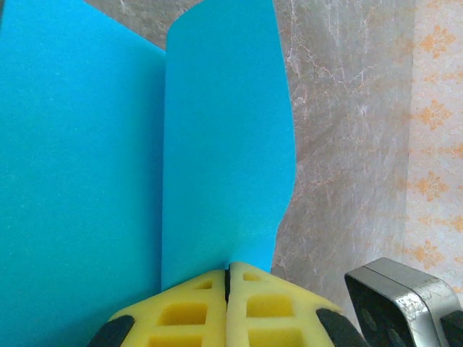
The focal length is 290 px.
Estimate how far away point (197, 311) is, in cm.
6.8
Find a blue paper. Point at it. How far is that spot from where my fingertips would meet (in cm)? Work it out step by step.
Where the fingertips would meet: pixel (231, 279), depth ≈ 9.4 cm
Blue paper: pixel (230, 157), depth ≈ 7.4 cm
Ahead = object depth - fingertip depth = 7.4 - 9.4 = -2.0 cm
Right of the fingertips ≈ -0.1 cm
Down from the fingertips ≈ -3.9 cm
Straight-line distance = √(ahead² + right² + down²) = √((-2.0)² + (-0.1)² + (-3.9)²) = 4.4 cm
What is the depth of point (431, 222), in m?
0.573
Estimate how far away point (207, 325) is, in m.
0.058
